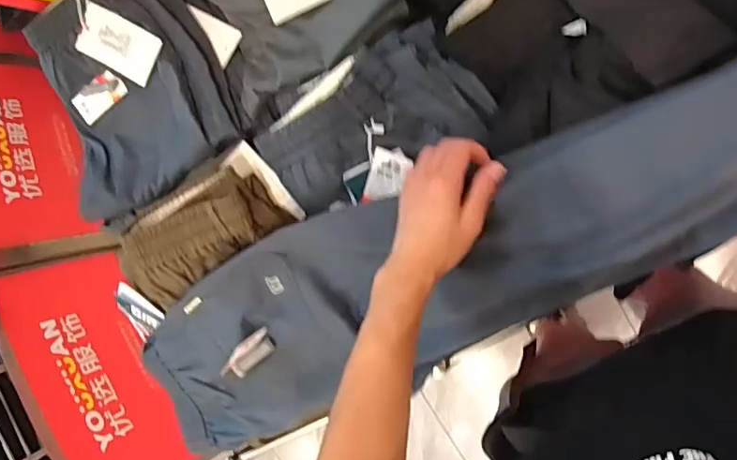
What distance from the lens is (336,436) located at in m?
0.426

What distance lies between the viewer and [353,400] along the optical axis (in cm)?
44.0

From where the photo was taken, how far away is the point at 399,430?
1.452 ft

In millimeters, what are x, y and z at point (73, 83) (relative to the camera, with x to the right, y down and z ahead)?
(-436, -211, 735)

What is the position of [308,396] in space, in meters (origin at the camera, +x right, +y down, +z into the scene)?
(-0.075, 0.190, 0.652)

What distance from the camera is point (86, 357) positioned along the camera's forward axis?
4.776 feet

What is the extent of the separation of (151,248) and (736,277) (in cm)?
123.7

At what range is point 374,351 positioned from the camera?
1.498 ft

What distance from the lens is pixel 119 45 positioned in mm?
696

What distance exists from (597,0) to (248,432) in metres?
0.628

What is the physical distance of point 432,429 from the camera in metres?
1.515

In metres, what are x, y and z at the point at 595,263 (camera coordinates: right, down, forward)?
(0.207, 0.030, 0.500)

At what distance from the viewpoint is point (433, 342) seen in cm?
59.2

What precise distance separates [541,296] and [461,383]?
102.6 centimetres

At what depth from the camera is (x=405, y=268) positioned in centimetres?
48.5
